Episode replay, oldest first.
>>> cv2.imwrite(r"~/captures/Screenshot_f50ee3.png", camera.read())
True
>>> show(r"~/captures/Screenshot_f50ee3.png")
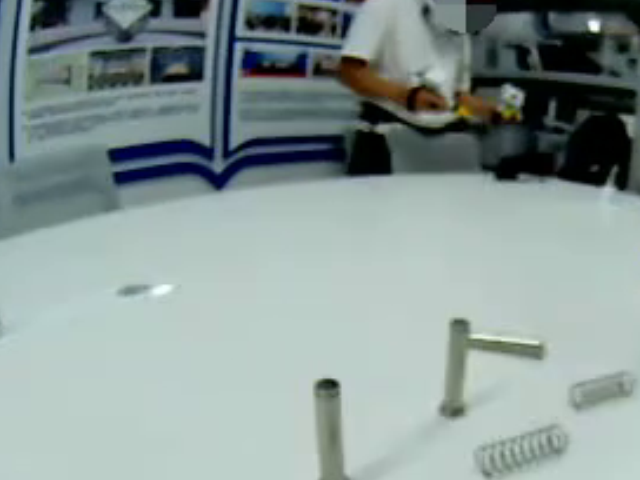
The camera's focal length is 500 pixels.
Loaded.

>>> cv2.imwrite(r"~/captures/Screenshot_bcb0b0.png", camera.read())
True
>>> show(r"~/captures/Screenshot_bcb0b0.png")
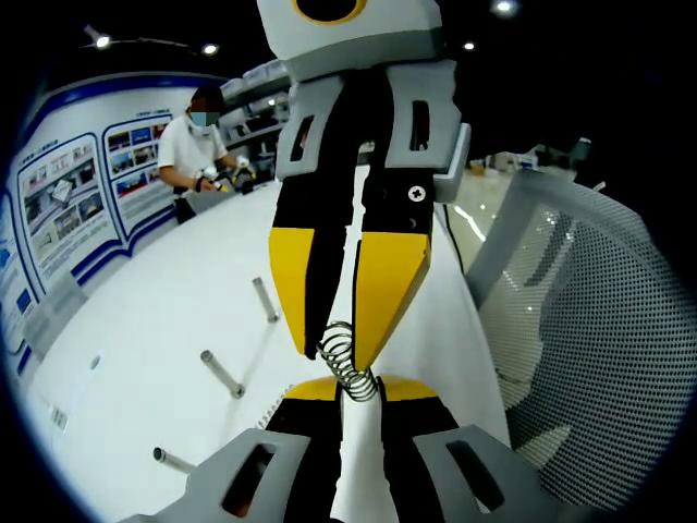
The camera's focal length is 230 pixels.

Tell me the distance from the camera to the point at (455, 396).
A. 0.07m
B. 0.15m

B

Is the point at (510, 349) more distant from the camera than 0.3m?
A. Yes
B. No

B

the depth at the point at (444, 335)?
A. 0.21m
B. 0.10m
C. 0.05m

A

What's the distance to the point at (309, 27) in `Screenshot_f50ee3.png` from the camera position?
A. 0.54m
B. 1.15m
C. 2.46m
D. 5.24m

C

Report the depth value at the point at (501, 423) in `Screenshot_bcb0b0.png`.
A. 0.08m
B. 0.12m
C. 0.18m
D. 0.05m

B

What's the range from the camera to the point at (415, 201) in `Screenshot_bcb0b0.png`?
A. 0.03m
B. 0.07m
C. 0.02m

B

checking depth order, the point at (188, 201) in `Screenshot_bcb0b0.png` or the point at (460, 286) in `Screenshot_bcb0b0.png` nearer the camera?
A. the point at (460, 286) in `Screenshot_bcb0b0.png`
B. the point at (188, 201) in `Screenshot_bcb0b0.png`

A

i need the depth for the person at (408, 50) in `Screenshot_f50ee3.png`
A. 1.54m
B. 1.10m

A

